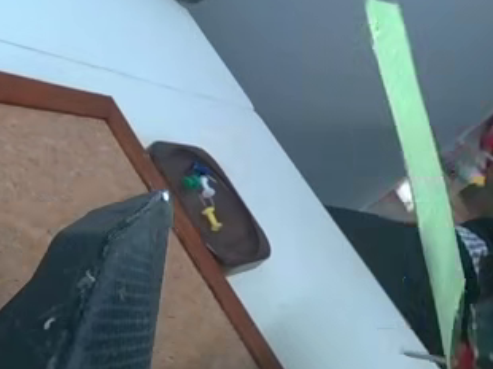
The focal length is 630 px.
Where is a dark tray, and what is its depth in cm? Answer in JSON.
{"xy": [247, 248], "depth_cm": 39.2}
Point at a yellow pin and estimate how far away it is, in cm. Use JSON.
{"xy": [212, 220], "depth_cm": 37.0}
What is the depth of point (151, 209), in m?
0.10
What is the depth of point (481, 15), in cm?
89.8
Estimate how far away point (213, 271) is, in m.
0.32
